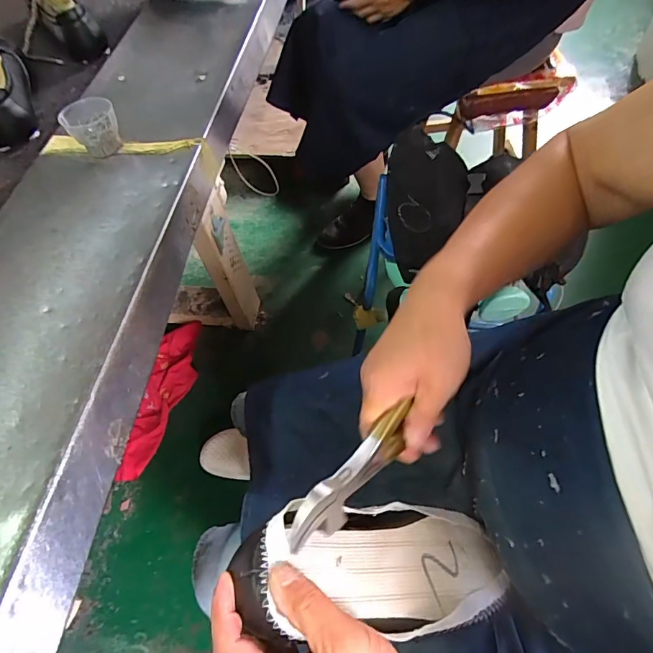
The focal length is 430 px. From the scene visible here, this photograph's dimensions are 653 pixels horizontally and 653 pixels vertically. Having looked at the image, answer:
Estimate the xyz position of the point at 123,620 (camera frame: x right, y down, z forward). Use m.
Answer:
(-0.422, 0.612, 0.890)

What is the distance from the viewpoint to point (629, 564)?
10.03 inches

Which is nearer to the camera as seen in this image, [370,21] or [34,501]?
[34,501]

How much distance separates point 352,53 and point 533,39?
379 millimetres

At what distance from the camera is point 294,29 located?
3.150 feet

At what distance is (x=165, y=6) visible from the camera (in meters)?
0.789

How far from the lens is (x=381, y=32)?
927mm

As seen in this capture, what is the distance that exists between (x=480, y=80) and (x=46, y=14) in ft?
2.793

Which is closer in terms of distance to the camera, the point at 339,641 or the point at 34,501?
the point at 339,641

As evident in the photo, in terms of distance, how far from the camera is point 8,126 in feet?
2.088

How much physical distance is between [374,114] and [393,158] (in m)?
0.276

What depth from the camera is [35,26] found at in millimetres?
811

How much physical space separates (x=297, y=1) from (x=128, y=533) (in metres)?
2.006

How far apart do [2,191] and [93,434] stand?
0.433 m

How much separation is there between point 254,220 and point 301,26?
61.7 centimetres

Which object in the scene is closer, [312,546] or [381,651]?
[381,651]

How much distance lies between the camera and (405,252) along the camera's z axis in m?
0.657

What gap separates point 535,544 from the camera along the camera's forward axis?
0.313 m

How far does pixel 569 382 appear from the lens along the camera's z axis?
31.7 centimetres

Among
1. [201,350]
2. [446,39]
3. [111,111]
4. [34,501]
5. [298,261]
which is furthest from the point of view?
[298,261]

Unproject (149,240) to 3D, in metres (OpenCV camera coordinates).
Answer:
(-0.195, -0.095, 0.471)

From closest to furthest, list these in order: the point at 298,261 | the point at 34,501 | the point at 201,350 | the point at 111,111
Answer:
the point at 34,501
the point at 111,111
the point at 201,350
the point at 298,261

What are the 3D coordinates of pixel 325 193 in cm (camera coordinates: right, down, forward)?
(-0.3, -43.0, 138.0)
